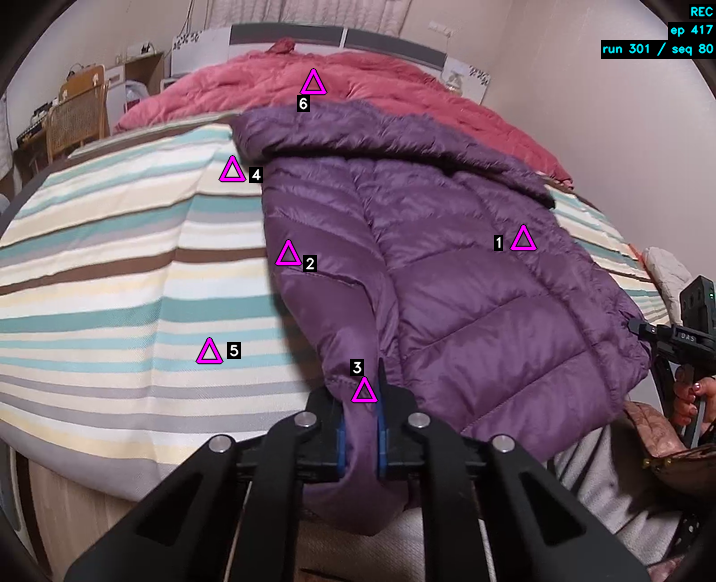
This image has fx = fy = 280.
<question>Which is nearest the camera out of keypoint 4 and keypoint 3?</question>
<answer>keypoint 3</answer>
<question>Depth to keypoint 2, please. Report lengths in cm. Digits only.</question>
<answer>15.4</answer>
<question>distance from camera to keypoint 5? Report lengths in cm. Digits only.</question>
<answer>14.4</answer>
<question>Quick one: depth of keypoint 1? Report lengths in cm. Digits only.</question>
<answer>25.5</answer>
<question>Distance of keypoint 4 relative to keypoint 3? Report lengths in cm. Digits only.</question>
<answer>28.1</answer>
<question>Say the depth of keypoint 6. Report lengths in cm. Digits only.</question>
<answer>64.3</answer>
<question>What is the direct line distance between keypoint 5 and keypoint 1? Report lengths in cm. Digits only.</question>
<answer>30.9</answer>
